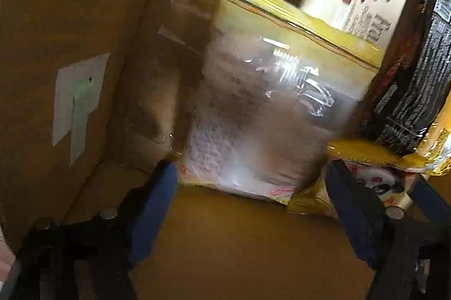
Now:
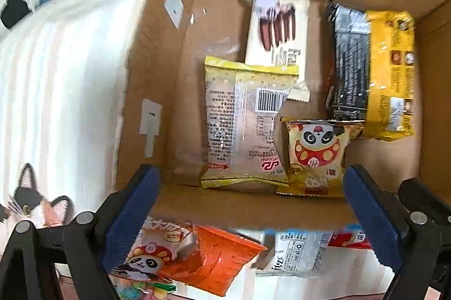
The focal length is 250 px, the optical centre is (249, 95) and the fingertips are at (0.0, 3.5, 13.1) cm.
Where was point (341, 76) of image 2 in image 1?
[418, 83]
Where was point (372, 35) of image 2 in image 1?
out of view
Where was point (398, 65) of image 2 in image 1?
out of view
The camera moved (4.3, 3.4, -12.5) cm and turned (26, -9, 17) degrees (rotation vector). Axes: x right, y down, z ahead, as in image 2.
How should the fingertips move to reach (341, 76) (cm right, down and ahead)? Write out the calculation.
In image 1: (418, 83)
Lens distortion: too large to triangulate
Depth ≈ 24.7 cm
Right of the camera ≈ 9.6 cm
Down from the camera ≈ -1.9 cm
Offset = (right, down, depth) − fingertips = (9.6, -1.9, 24.7) − (0.0, 3.5, 13.1) = (9.6, -5.4, 11.6) cm
Between the fingers? no
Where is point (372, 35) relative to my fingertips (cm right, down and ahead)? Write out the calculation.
In image 1: out of view, so can't triangulate
Depth ≈ 24.7 cm
Right of the camera ≈ 13.5 cm
Down from the camera ≈ -6.6 cm
Offset = (right, down, depth) − fingertips = (13.5, -6.6, 24.7) − (0.0, 3.5, 13.1) = (13.5, -10.1, 11.6) cm
Between the fingers? no
